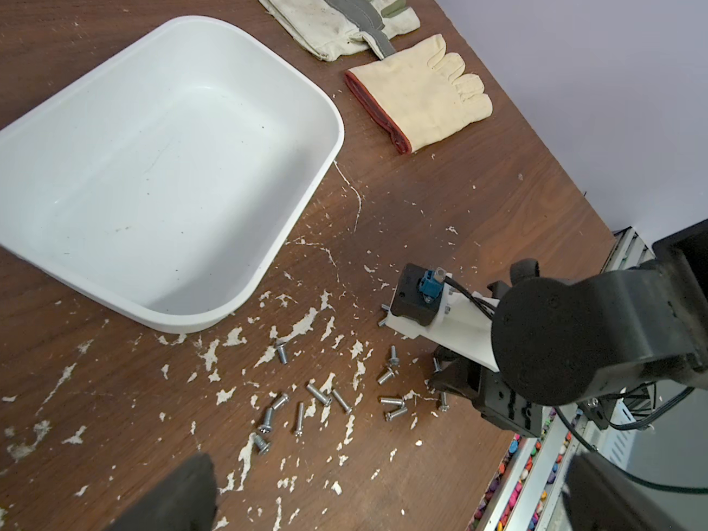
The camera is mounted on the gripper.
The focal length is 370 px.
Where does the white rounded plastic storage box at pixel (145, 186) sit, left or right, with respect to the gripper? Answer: Left, that's it.
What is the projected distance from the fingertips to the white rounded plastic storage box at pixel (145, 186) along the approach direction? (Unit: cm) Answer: 22.7 centimeters from the fingertips.
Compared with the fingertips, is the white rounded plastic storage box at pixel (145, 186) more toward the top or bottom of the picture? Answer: The white rounded plastic storage box at pixel (145, 186) is closer to the top edge than the fingertips.
